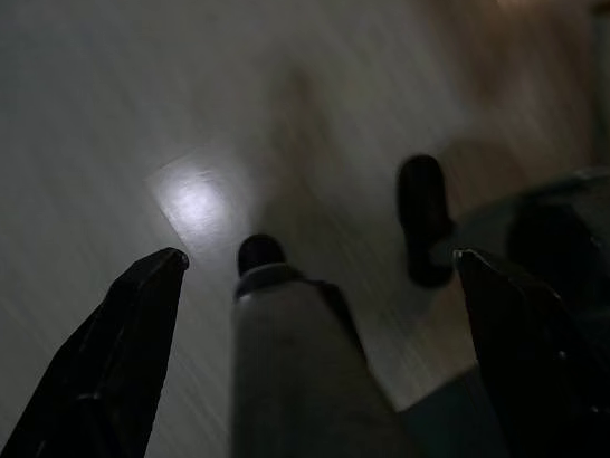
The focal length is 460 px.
From the look of it, the point at (307, 91) is six hundred two millimetres from the camera.
Along the camera's viewing axis, the point at (484, 180) is six hundred thirty-four millimetres out.
Seen from the camera, of the point at (266, 31) and the point at (515, 283) the further one is the point at (266, 31).
From the look of it, the point at (7, 234) is five hundred eighty-seven millimetres from the camera.
In this image, the depth of the point at (397, 9) is roughly five hundred ninety-eight millimetres.
Measured from the camera, the point at (425, 92) is six hundred thirteen millimetres away.
